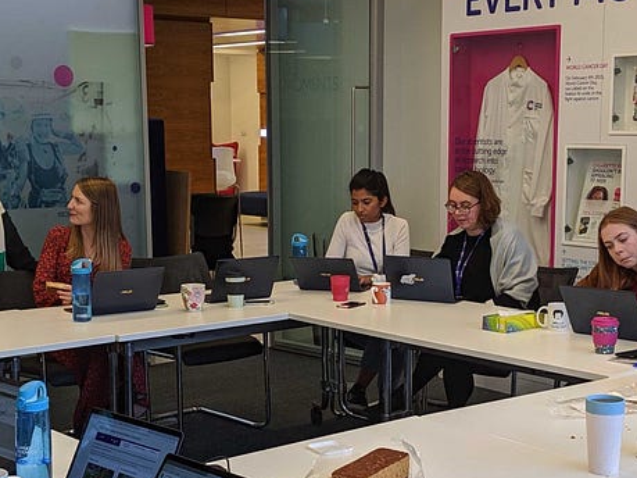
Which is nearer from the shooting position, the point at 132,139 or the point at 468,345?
the point at 468,345

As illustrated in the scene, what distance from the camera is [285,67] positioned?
7395 millimetres

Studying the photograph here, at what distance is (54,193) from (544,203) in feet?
9.89

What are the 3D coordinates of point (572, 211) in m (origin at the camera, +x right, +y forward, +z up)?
(1.44, 5.86, 0.15)

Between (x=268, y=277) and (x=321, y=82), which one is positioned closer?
(x=268, y=277)

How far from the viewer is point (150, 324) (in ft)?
14.4

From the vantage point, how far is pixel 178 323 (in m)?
4.43

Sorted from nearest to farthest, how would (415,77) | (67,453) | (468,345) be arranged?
1. (67,453)
2. (468,345)
3. (415,77)

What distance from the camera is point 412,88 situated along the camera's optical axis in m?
7.13

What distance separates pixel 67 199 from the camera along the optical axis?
262 inches

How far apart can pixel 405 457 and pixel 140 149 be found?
484cm

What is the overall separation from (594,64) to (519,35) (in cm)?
62

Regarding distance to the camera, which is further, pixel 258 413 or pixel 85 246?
pixel 258 413

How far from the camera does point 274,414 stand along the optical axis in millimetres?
5942

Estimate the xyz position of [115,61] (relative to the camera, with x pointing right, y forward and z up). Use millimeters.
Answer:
(-1308, 6767, 1146)

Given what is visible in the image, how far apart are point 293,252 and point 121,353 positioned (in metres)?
2.59

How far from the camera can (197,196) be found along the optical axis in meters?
9.47

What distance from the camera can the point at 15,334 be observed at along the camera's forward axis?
4.21m

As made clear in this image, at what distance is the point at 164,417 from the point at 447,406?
5.03 ft

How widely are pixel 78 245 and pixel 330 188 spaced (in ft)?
8.41

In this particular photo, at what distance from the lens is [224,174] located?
14.6m

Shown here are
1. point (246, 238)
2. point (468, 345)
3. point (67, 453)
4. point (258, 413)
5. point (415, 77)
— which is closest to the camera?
point (67, 453)

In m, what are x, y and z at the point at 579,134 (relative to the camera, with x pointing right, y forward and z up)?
(1.44, 5.70, 0.58)
